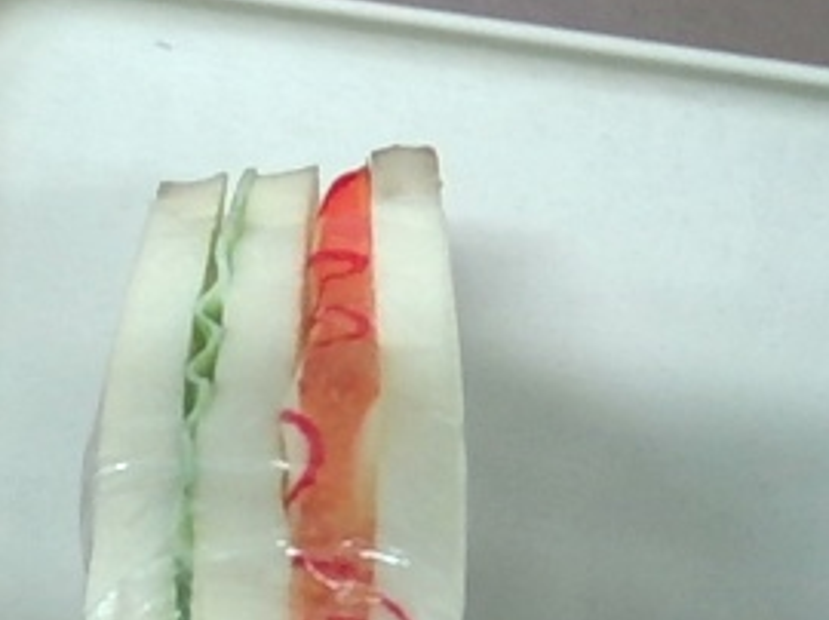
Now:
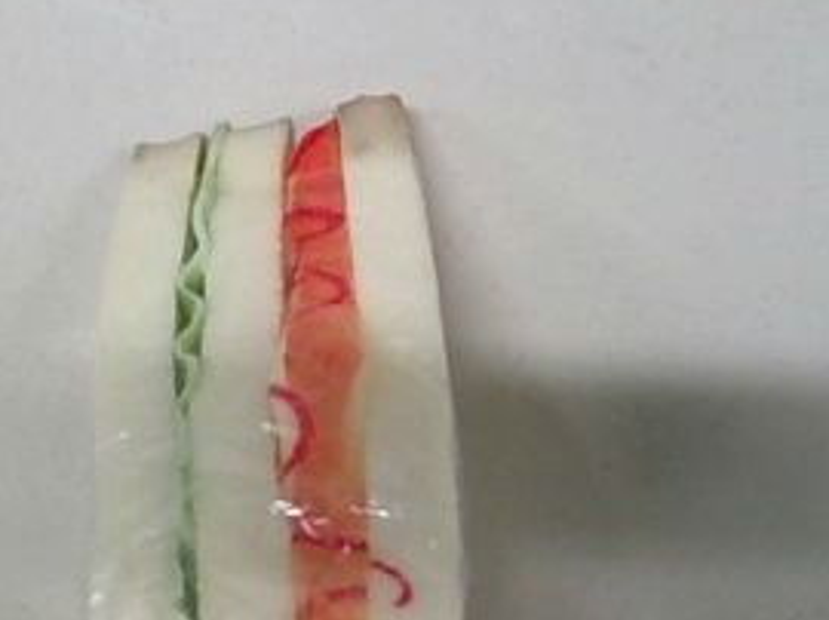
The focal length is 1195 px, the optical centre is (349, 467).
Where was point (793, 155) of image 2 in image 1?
out of view
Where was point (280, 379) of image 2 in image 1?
moved
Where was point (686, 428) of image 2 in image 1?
out of view
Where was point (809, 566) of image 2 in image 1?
out of view
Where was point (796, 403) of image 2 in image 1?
out of view
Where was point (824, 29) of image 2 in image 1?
out of view
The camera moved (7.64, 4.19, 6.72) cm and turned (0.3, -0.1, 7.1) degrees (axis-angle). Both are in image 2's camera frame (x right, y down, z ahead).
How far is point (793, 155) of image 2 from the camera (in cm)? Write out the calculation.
In image 1: out of view, so can't triangulate
Depth: about 19.5 cm
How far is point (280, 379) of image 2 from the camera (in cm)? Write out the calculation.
In image 1: it moved, so can't triangulate
Depth: about 15.6 cm
